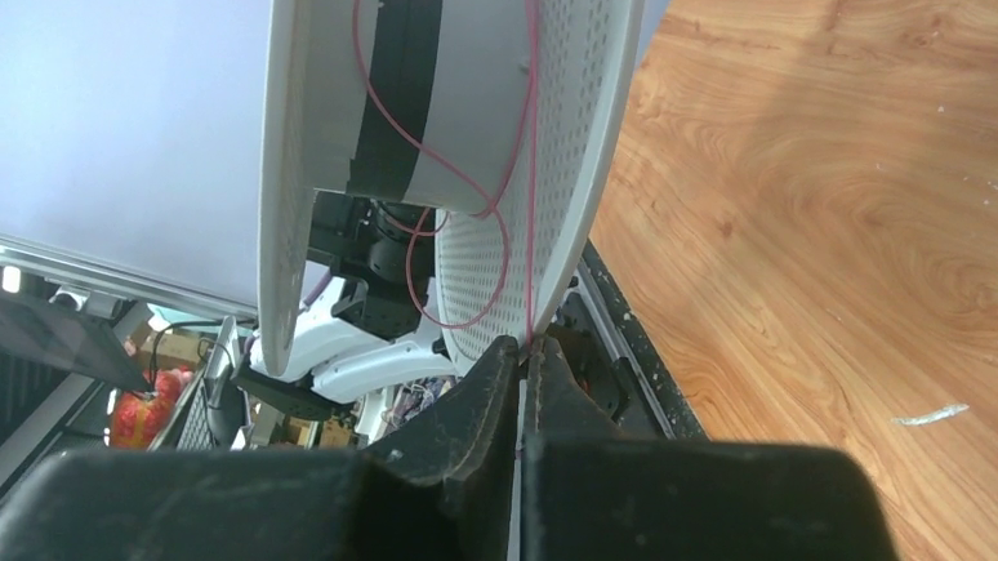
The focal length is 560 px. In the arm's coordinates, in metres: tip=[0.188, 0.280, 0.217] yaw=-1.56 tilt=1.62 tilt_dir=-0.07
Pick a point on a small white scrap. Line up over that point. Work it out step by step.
Small white scrap: at (950, 410)
Spot straight below the gripper: (995, 500)
Gap right in the picture ≈ 0.004 m
Gap up in the picture ≈ 0.038 m
Picture right, in the arm's axes = (cos(yaw), sin(yaw)) = (cos(-1.56), sin(-1.56)) = (0.011, -1.000)
Picture up, in the arm's axes = (-sin(yaw), cos(yaw)) = (1.000, 0.011)
Move = gap right × picture right + gap up × picture up = 0.004 × (0.011, -1.000) + 0.038 × (1.000, 0.011) = (0.038, -0.004) m
Goal = tip + move = (0.188, 0.280) + (0.038, -0.004) = (0.226, 0.276) m
Length of the move = √(0.038² + (-0.004)²) = 0.038 m
Lined up already (within 0.02 m)? 0.038 ≥ 0.02, so no
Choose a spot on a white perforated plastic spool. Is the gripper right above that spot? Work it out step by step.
White perforated plastic spool: at (589, 8)
Spot straight below the gripper: (995, 500)
Gap right in the picture ≈ 0.071 m, ignoring height (the point only appears left of the landing spot because of the viewpoint)
Gap up in the picture ≈ 0.051 m
Picture right, in the arm's axes = (cos(yaw), sin(yaw)) = (cos(-1.56), sin(-1.56)) = (0.011, -1.000)
Picture up, in the arm's axes = (-sin(yaw), cos(yaw)) = (1.000, 0.011)
Move = gap right × picture right + gap up × picture up = 0.071 × (0.011, -1.000) + 0.051 × (1.000, 0.011) = (0.052, -0.070) m
Goal = tip + move = (0.188, 0.280) + (0.052, -0.070) = (0.240, 0.210) m
Length of the move = √(0.052² + (-0.070)²) = 0.087 m
Lined up (within 0.02 m)? 0.087 ≥ 0.02, so no
